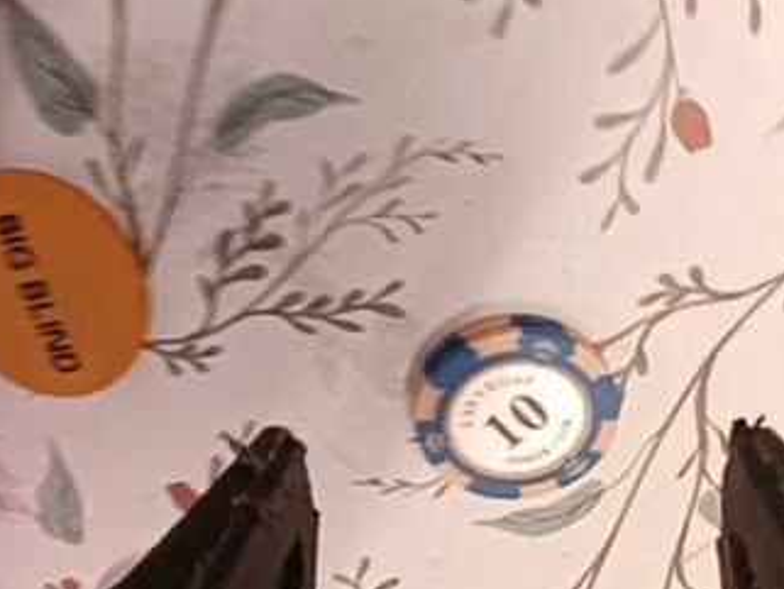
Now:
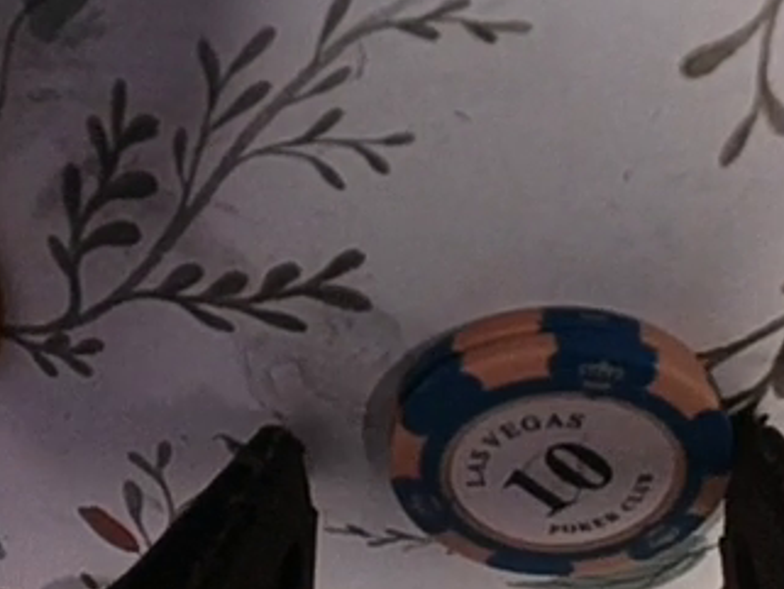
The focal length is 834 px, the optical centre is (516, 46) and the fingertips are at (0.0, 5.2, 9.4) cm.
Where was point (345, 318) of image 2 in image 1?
[388, 323]
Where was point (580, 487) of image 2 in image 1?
[528, 428]
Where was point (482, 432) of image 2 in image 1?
[474, 387]
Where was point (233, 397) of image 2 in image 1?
[307, 382]
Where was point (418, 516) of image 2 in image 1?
[429, 452]
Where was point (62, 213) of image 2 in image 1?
[213, 260]
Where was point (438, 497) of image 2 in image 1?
[442, 435]
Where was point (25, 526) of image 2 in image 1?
[112, 508]
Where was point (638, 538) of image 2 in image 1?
[562, 468]
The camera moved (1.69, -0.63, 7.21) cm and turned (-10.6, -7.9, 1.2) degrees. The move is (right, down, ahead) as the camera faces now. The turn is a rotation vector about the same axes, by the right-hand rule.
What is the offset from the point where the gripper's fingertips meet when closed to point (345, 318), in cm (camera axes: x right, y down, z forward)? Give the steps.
In image 1: (388, 323)
Lens distortion: large, but it mostly cancels out here
Corrected for the turn = (388, 323) rotated by (10.6, 7.9, -1.2) degrees = (511, 159)
Disparity in x = 511 - 345 = 166 px
Pixels from centre = 511 - 516 = -5 px
Depth = (focal length × move right - pixels from centre × move ahead) / disparity = (834 × 1.69 - (-5) × 7.21) / 166 = (1409.46 - (-36.05)) / 166 = 1445.51 / 166 = 8.7 cm
Right of the camera ≈ -1.9 cm
Down from the camera ≈ 3.0 cm
Offset = (right, down, depth) - fingertips = (-1.9, 3.0, 8.7) - (0.0, 5.2, 9.4) = (-1.9, -2.2, -0.7) cm
Between the fingers? no
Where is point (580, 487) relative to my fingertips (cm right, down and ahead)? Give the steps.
In image 1: (528, 428)
Lens distortion: large, but it mostly cancels out here
Corrected for the turn = (528, 428) rotated by (10.6, 7.9, -1.2) degrees = (646, 256)
Disparity in y = 256 - 487 = -231 px
Pixels from centre = 256 - 46 = 210 px
Depth = (focal length × move down - pixels from centre × move ahead) / disparity = (834 × (-0.63) - 210 × 7.21) / (-231) = (-525.42 - 1514.1) / (-231) = -2039.52 / (-231) = 8.8 cm
Right of the camera ≈ 0.8 cm
Down from the camera ≈ 5.2 cm
Offset = (right, down, depth) - fingertips = (0.8, 5.2, 8.8) - (0.0, 5.2, 9.4) = (0.8, 0.0, -0.6) cm
Between the fingers? yes
